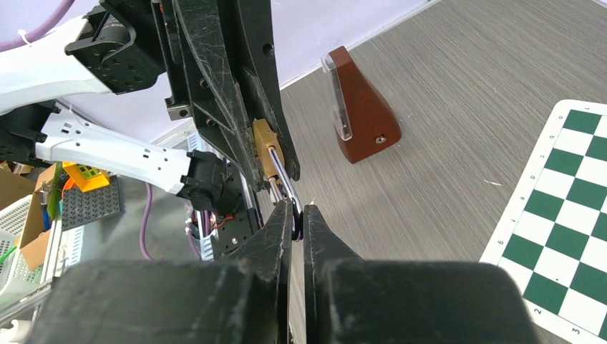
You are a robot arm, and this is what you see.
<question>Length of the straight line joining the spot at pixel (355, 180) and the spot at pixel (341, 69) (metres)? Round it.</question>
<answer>0.21 m</answer>
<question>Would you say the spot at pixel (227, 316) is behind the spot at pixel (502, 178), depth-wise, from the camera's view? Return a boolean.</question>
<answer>false</answer>
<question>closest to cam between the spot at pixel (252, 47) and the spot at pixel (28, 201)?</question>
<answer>the spot at pixel (252, 47)</answer>
